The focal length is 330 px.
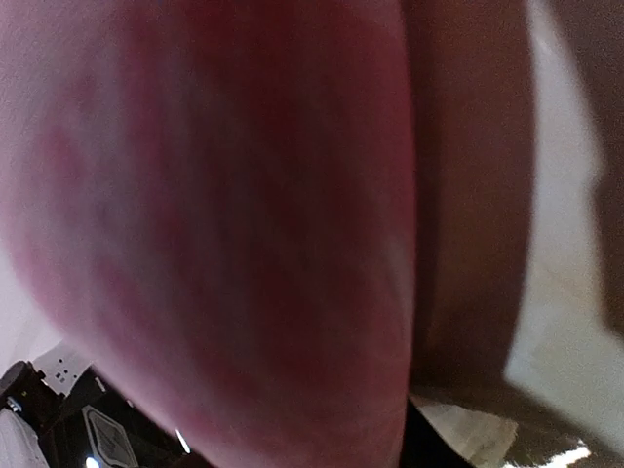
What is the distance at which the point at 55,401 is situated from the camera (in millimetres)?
351
